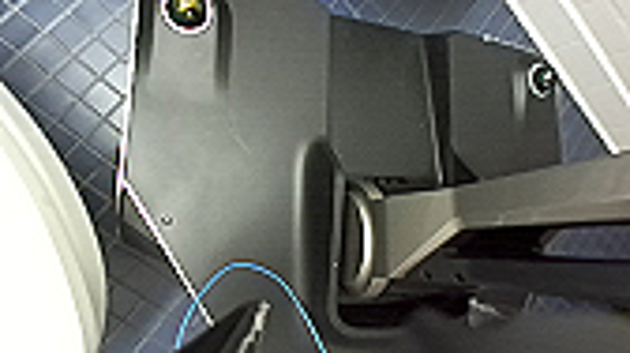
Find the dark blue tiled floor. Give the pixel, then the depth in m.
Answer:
x=65, y=84, 0.558m
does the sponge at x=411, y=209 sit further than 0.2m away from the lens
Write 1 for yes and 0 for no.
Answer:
I can't tell, because I don't see any sponge.
